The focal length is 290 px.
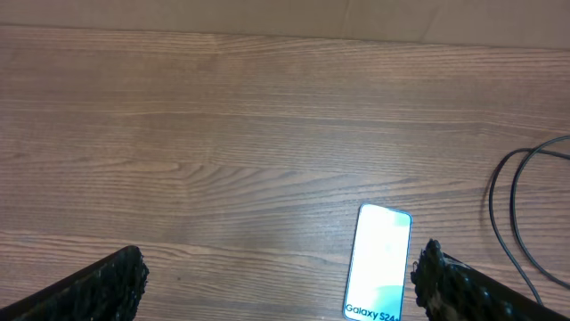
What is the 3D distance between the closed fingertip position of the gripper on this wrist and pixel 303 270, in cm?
33.6

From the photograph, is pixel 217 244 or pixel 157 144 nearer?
pixel 217 244

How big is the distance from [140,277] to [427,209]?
42.7 centimetres

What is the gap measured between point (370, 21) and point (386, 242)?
0.360 metres

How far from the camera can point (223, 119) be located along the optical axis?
48.1 cm

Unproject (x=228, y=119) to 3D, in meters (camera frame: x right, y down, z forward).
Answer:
(-0.095, -0.070, 0.481)

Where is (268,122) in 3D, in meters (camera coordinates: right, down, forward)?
(-0.029, -0.063, 0.478)

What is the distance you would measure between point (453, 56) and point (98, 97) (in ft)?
2.066

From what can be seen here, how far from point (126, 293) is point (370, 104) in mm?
463

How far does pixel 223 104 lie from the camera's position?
0.489 m

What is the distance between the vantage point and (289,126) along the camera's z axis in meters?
0.475

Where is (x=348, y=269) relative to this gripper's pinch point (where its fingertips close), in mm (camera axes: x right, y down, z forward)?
(89, 119, 312)

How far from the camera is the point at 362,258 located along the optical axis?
40.7 cm

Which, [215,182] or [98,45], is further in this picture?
[98,45]

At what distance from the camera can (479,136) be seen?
466mm

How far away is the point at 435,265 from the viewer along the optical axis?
0.088 meters

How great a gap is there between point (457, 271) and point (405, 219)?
36.8cm

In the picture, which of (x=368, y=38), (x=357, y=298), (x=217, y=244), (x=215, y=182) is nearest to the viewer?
(x=357, y=298)

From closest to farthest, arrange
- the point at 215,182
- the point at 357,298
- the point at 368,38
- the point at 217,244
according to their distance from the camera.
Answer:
the point at 357,298 < the point at 217,244 < the point at 215,182 < the point at 368,38

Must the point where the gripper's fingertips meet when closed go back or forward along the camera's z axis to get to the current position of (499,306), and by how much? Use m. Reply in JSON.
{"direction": "back", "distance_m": 0.033}

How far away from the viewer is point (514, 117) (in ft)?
1.561

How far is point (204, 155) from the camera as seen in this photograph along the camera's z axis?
46.2 centimetres

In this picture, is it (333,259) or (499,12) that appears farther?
(499,12)

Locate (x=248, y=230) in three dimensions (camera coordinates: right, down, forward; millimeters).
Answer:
(-56, 102, 425)

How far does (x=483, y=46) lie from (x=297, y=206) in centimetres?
44.4

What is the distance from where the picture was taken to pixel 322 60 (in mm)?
513

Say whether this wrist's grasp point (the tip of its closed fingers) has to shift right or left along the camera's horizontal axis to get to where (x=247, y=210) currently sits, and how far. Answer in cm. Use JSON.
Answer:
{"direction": "left", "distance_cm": 5.7}
